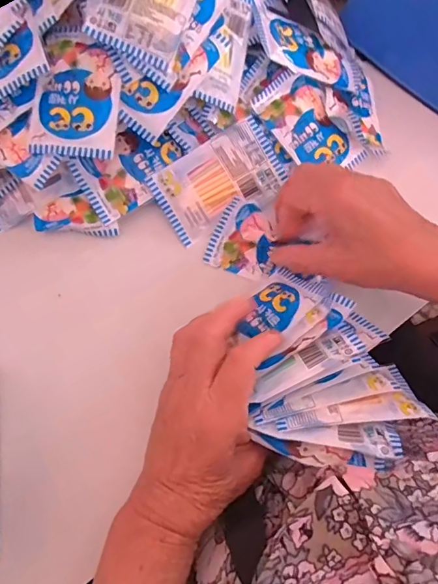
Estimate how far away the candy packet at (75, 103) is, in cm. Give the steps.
Edges: (75, 33), (75, 156)
Actual size ≈ 9.2 cm
Size in the image = 156 - 33 = 123 px
Focal length ≈ 450 px
Depth = focal length × actual size / size in the image = 450 × 9.2 / 123 = 33.7 cm
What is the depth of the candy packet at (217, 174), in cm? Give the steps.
Edges: (164, 214), (272, 147)
Actual size ≈ 10.5 cm
Size in the image = √((272 - 164)² + (214 - 147)²) = 127 px
Depth = focal length × actual size / size in the image = 450 × 10.5 / 127 = 37.2 cm
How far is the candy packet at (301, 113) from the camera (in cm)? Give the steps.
Edges: (280, 72), (356, 165)
Actual size ≈ 10.4 cm
Size in the image = √((356 - 280)² + (165 - 72)²) = 120 px
Depth = focal length × actual size / size in the image = 450 × 10.4 / 120 = 39.0 cm
